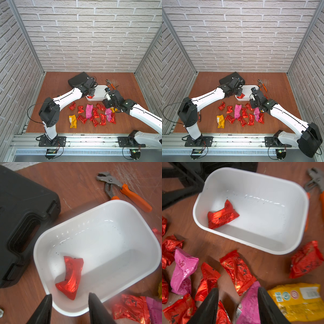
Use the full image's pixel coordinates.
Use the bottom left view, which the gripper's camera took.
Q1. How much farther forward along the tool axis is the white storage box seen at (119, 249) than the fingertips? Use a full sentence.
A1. Measured along the approach axis, the fingertips are short of the white storage box seen at (119, 249) by 15.6 centimeters.

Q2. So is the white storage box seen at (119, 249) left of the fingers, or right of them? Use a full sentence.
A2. The side of the gripper that the white storage box seen at (119, 249) is on is the right.

